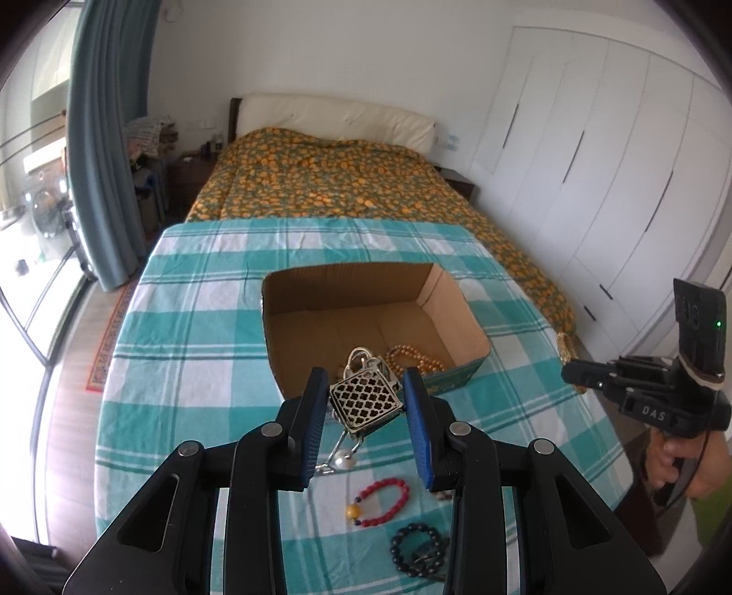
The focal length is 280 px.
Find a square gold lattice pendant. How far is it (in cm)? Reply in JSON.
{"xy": [364, 401], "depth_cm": 10.8}
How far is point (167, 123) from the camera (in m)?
1.48
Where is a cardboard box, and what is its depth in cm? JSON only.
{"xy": [319, 312], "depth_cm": 46.5}
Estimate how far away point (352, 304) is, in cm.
48.5
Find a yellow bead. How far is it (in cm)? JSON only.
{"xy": [352, 511], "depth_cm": 25.0}
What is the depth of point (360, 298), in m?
0.48
